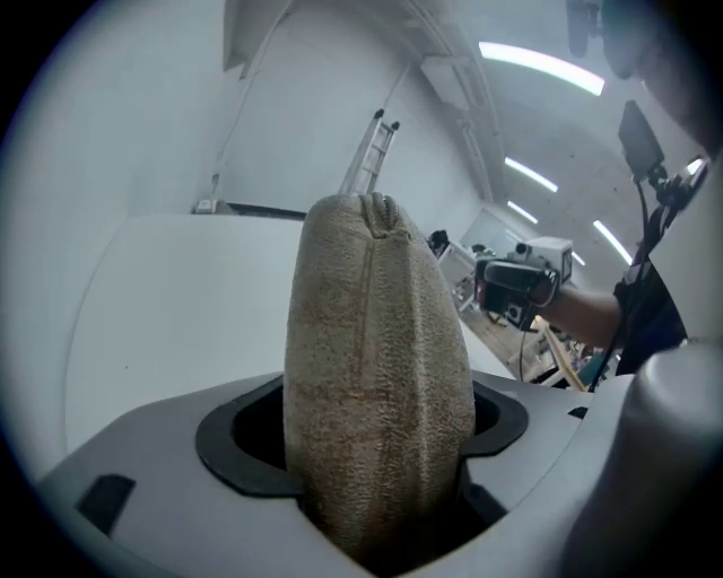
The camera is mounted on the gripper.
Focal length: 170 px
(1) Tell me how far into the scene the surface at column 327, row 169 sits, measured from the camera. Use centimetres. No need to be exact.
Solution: Approx. 231 centimetres
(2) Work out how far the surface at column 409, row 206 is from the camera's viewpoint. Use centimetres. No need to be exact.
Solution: Approx. 365 centimetres
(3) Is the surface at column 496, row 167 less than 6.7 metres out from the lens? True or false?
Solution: True
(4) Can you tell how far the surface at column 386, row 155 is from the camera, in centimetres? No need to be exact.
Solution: Approx. 250 centimetres
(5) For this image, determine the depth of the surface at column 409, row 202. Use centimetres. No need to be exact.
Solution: Approx. 357 centimetres
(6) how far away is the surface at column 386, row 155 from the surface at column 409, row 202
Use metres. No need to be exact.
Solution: Approx. 1.29 metres
